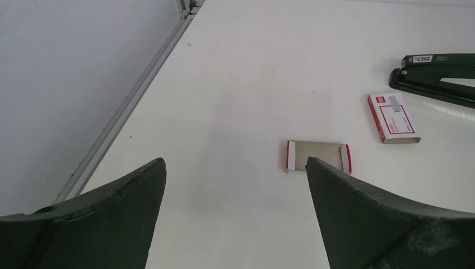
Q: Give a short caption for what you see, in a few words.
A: Gripper over white table with office supplies
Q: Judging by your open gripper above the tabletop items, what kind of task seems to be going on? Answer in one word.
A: Picking
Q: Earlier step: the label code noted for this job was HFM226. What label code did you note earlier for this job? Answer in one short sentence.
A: The label code noted earlier was HFM226.
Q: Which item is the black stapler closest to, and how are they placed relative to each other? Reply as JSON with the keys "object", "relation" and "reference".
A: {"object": "black stapler", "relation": "next to", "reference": "red and white box"}
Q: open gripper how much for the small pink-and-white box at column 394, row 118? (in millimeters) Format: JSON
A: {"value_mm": 40}
